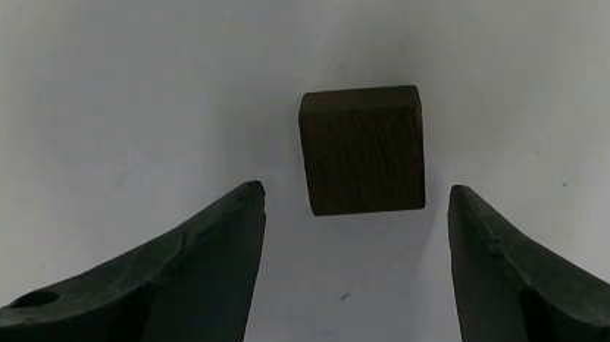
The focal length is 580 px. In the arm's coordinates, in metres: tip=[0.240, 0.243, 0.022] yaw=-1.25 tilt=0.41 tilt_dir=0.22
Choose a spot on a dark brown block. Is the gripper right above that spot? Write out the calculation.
Dark brown block: pixel (360, 134)
Where the gripper would land: (354, 196)
Gap right in the image ≈ 0.002 m
Gap up in the image ≈ 0.018 m
Image right, in the arm's axes = (cos(yaw), sin(yaw)) = (cos(-1.25), sin(-1.25)) = (0.315, -0.949)
Image up, in the arm's axes = (-sin(yaw), cos(yaw)) = (0.949, 0.315)
Move = gap right × image right + gap up × image up = 0.002 × (0.315, -0.949) + 0.018 × (0.949, 0.315) = (0.018, 0.004) m
Goal = tip + move = (0.240, 0.243) + (0.018, 0.004) = (0.258, 0.247) m
Length of the move = √(0.018² + 0.004²) = 0.018 m
Lined up (within 0.02 m)? 0.018 < 0.02, so yes
